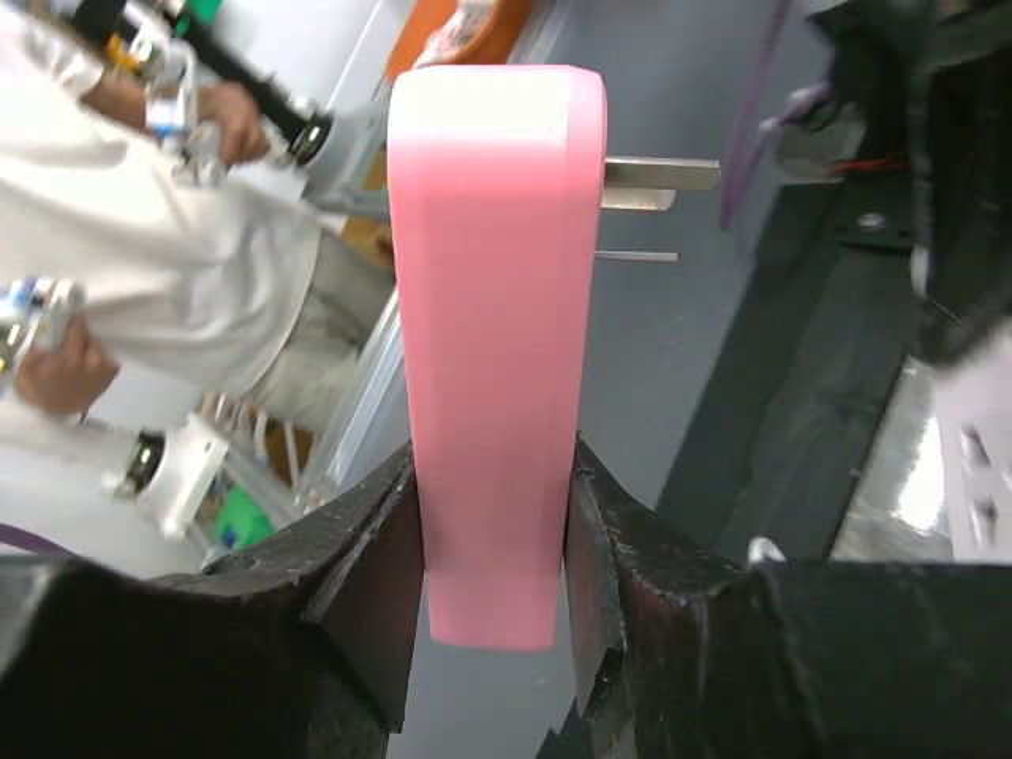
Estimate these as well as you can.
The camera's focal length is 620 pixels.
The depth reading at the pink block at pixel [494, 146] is 8.3 centimeters.
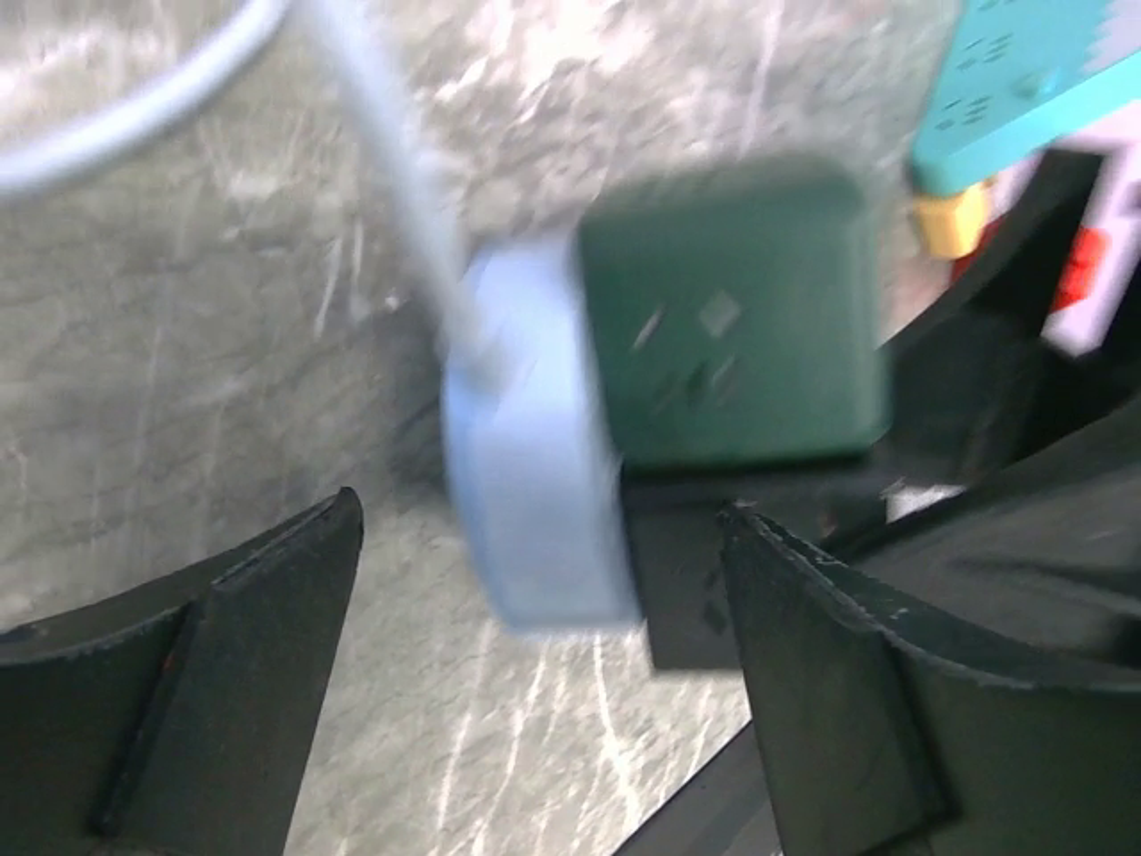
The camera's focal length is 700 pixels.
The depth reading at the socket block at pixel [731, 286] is 13.0 centimeters.
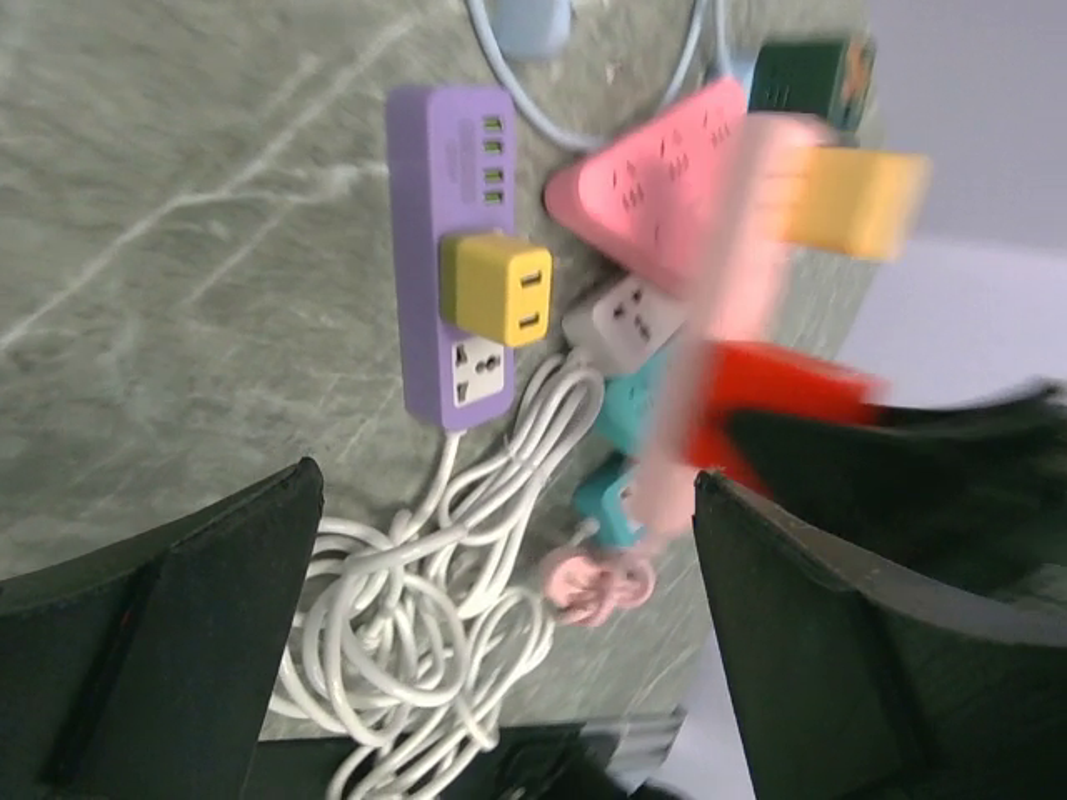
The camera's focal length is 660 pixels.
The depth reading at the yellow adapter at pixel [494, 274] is 26.1 centimeters.
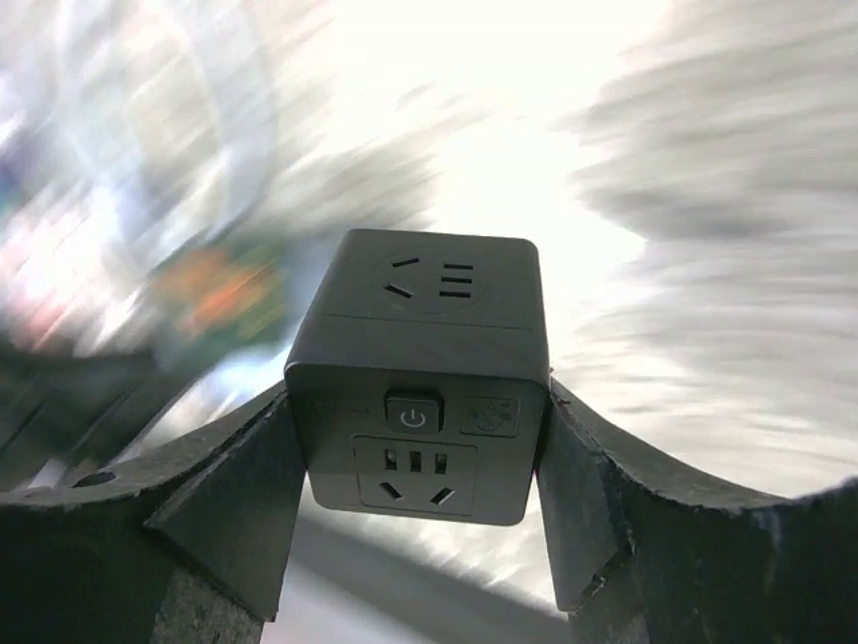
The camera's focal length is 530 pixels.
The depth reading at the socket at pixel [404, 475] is 13.0 centimeters.
